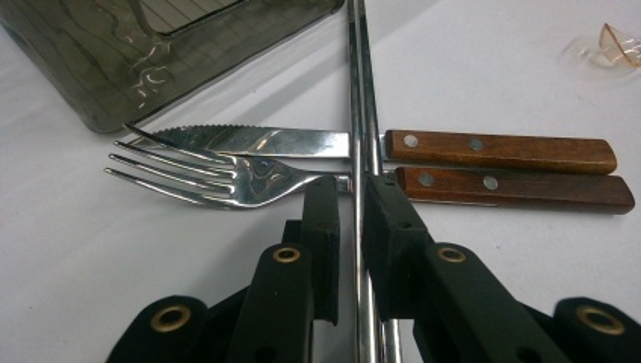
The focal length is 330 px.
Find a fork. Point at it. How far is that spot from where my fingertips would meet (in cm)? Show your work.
Where the fingertips would meet: at (348, 203), depth ≈ 11.4 cm
Fork: at (244, 182), depth ≈ 13.0 cm
Ahead = object depth − fingertip depth = 13.0 − 11.4 = 1.6 cm
Right of the fingertips ≈ -4.0 cm
Down from the fingertips ≈ -0.7 cm
Distance = √(ahead² + right² + down²) = √(1.6² + (-4.0)² + (-0.7)²) = 4.4 cm
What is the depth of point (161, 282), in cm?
11.3
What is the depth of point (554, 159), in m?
0.137
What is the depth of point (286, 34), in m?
0.171
